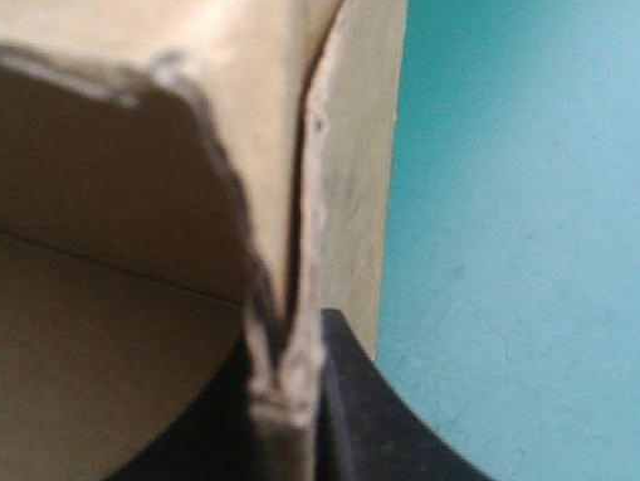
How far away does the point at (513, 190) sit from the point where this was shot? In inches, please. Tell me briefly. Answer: The point at (513, 190) lies at roughly 11.5 inches from the camera.
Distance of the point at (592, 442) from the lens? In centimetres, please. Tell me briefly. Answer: The depth of the point at (592, 442) is 23.4 centimetres.
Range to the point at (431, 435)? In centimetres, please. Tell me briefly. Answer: The point at (431, 435) sits 8.1 centimetres from the camera.
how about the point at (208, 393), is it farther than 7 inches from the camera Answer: no
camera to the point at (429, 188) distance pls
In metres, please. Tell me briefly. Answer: From the viewpoint of this photo, the point at (429, 188) is 0.295 metres away.
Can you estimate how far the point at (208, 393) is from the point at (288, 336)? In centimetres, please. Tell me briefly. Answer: From the point at (288, 336) to the point at (208, 393) it is 1.7 centimetres.
